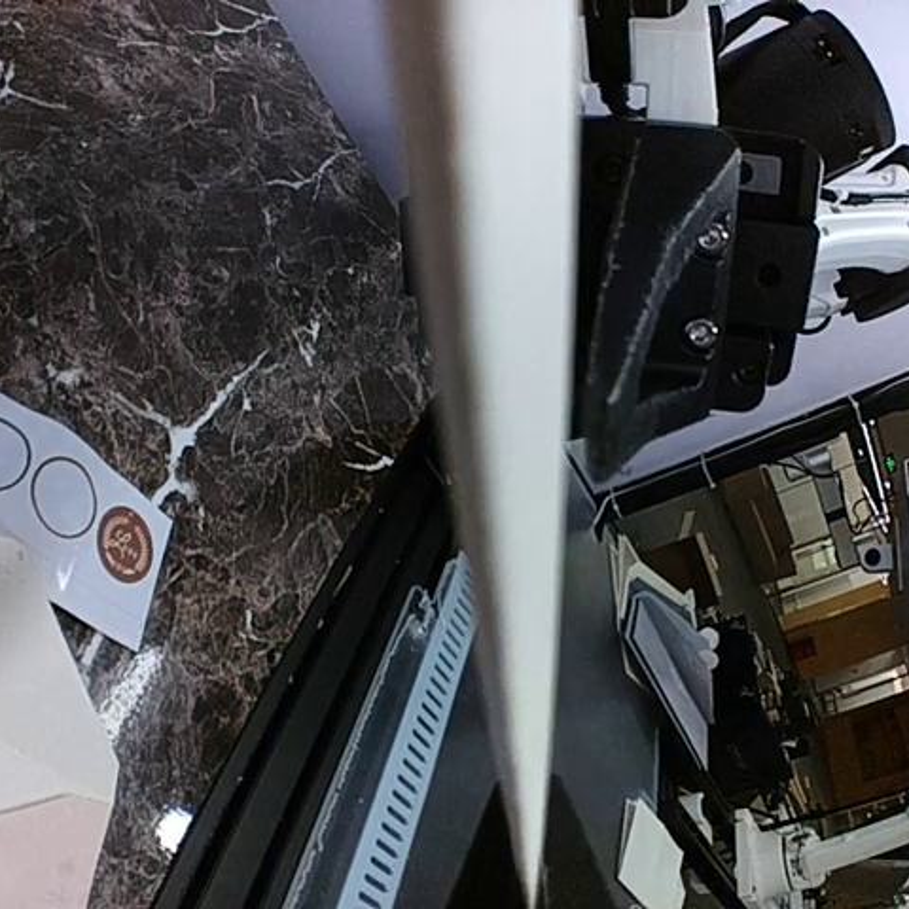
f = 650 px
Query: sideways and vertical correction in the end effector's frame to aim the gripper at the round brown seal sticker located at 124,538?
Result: 0.168m to the left / 0.042m down
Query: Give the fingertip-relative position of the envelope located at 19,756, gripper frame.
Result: 0.174m to the left / 0.074m down / 0.043m forward
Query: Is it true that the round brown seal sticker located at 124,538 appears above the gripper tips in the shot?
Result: yes
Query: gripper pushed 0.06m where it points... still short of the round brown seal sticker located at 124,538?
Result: yes
